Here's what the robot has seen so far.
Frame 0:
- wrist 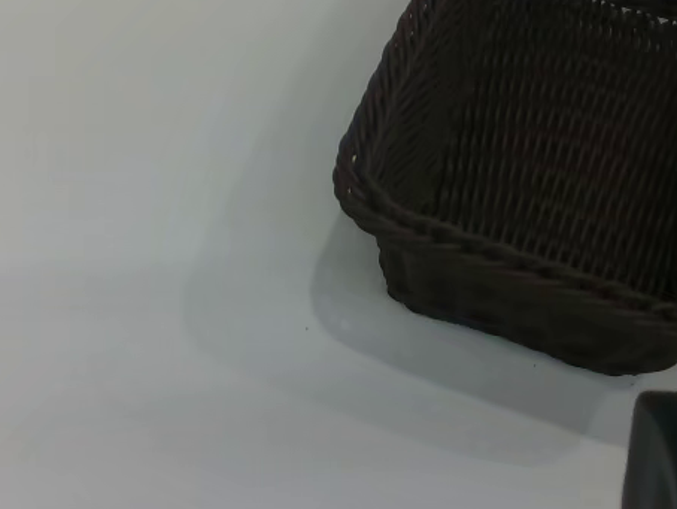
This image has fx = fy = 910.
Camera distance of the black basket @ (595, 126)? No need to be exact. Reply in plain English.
It's roughly 519 millimetres from the lens.

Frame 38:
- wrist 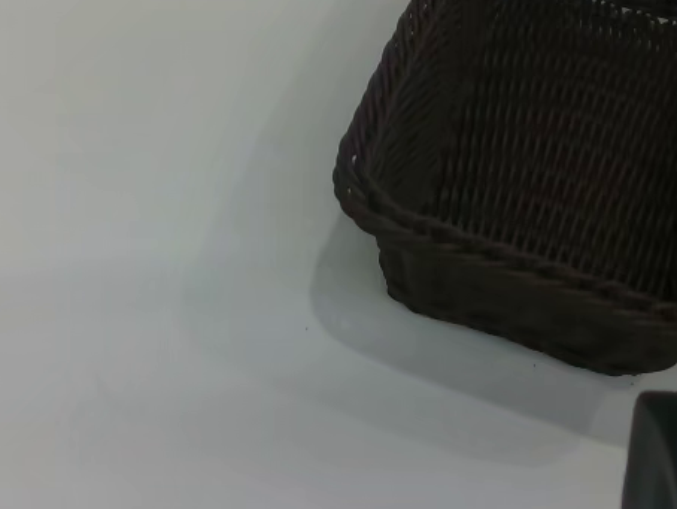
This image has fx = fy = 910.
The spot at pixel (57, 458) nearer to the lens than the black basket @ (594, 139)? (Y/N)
Y

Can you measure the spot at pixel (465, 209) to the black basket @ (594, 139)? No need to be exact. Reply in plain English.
It's about 92 millimetres.

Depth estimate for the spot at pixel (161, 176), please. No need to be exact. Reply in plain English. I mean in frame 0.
Close to 502 millimetres.

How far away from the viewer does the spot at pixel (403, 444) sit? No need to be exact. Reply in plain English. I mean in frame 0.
Looks like 427 millimetres.

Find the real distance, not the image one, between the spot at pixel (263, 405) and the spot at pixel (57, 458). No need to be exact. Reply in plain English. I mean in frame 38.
Roughly 95 millimetres in a straight line.

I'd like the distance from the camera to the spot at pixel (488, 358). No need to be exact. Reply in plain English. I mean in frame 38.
449 millimetres.

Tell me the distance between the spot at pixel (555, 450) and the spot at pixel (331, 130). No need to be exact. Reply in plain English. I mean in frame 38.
Around 217 millimetres.

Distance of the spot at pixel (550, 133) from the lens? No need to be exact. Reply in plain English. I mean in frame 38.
It's 519 millimetres away.

